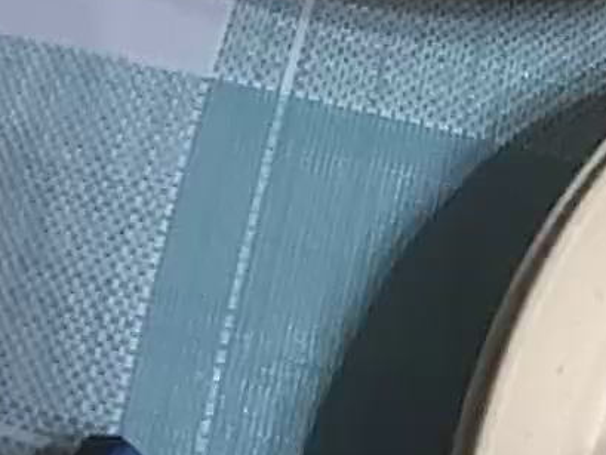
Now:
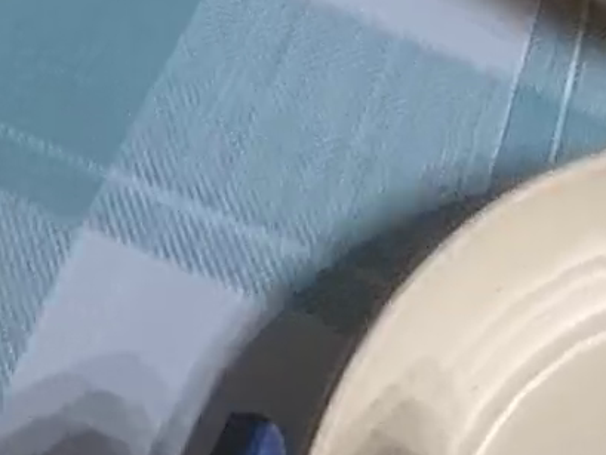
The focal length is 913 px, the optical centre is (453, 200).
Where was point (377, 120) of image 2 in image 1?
[5, 185]
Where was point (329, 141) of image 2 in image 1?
out of view
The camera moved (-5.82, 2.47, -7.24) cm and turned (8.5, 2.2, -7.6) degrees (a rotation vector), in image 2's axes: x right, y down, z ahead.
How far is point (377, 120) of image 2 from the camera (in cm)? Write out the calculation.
Match in image 1: (5, 185)
Lens distortion: too large to triangulate
Depth by eye ≈ 19.9 cm
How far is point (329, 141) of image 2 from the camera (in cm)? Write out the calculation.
Match in image 1: out of view, so can't triangulate
Depth by eye ≈ 19.3 cm
